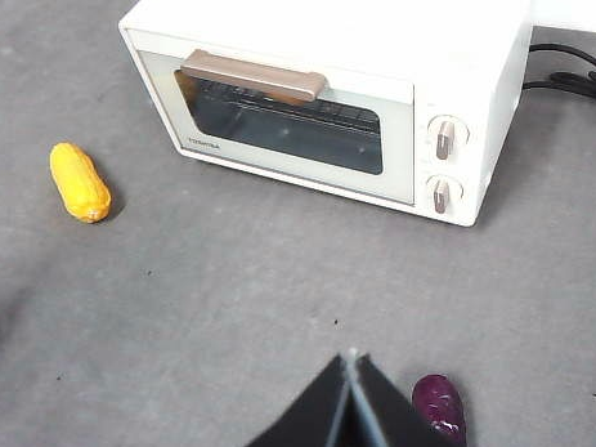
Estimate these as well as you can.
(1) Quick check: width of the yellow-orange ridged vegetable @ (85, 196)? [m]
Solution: 0.045 m
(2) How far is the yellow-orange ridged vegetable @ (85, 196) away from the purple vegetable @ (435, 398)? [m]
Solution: 0.445 m
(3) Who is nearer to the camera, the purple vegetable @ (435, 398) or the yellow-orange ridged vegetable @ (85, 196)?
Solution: the purple vegetable
